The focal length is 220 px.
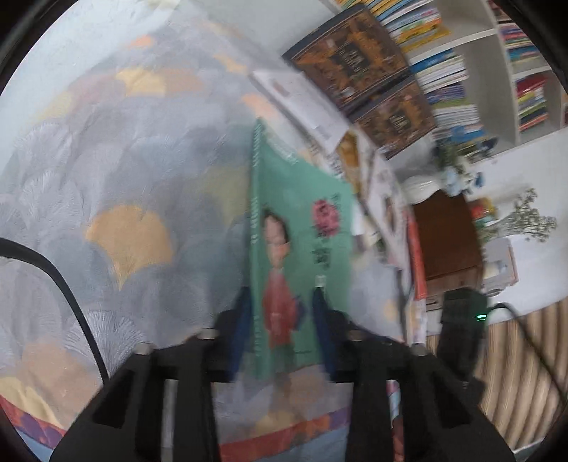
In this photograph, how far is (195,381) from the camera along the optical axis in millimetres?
53

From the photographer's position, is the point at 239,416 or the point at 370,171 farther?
the point at 370,171

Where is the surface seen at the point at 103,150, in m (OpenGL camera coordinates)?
(-0.121, 0.059, -0.103)

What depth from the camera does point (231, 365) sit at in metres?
0.066

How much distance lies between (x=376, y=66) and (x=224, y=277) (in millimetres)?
522

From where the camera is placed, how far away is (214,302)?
0.454ft

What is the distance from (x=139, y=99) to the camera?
0.414ft

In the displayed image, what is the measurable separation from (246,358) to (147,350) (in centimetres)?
9.2

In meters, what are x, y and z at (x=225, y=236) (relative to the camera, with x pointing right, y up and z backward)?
(-0.041, 0.001, -0.159)

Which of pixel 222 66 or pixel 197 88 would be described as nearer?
pixel 197 88

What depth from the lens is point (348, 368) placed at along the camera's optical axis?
0.210ft

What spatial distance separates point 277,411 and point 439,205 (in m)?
0.837

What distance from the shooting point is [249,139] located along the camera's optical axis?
20.5 cm

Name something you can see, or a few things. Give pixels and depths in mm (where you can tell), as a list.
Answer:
- white bookshelf [497, 70]
- brown cabinet [446, 241]: 603 mm
- green light [481, 317]

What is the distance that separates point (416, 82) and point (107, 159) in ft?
2.010

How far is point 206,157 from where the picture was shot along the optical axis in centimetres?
16.3

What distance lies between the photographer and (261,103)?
0.776 ft
